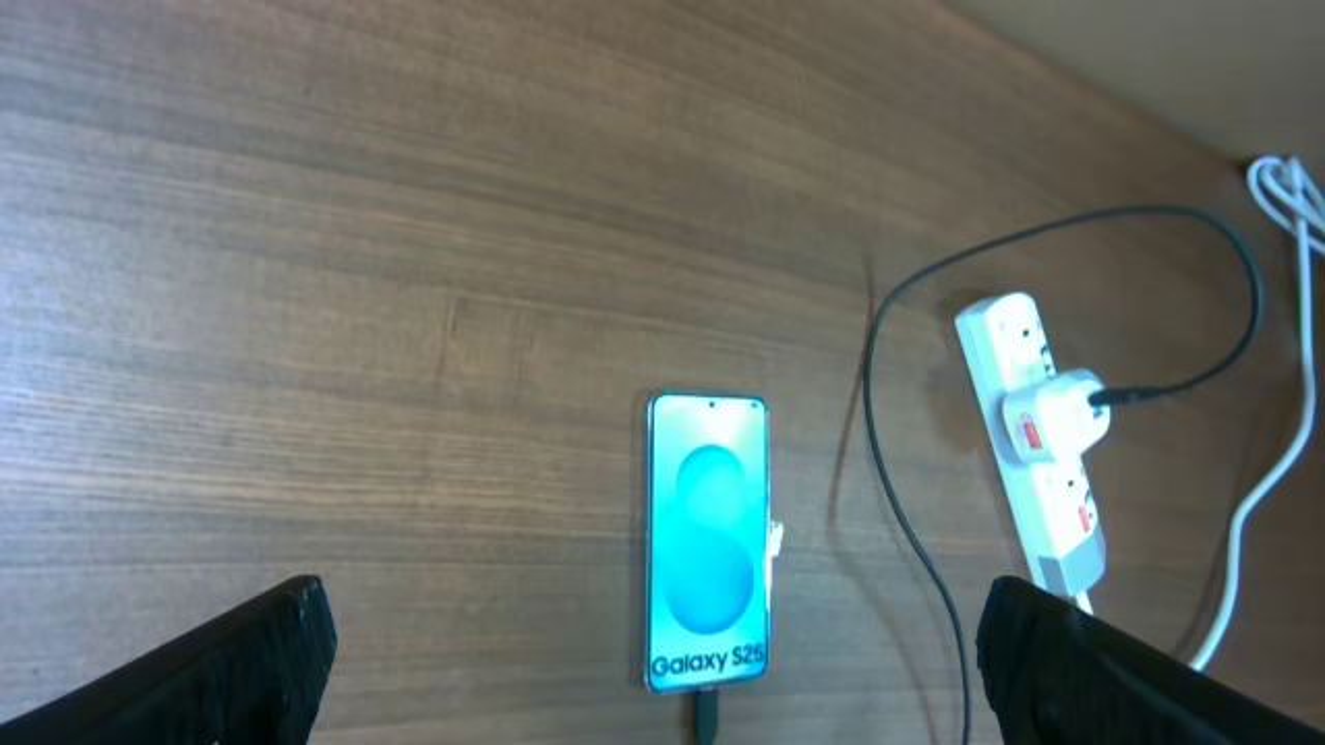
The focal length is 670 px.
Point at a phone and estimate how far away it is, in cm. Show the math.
Location: (711, 493)
Edge pixels: (705, 686), (709, 394)
Apparent span = sqrt((709 - 705)^2 + (686 - 394)^2) = 292 px
True span ≈ 14.6 cm
Distance = focal length * true span / apparent span = 670 * 14.6 / 292 = 33.5 cm
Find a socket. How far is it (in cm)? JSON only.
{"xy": [1000, 330], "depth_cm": 43.7}
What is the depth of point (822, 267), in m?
0.406
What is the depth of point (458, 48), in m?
0.319
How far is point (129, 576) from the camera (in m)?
0.243
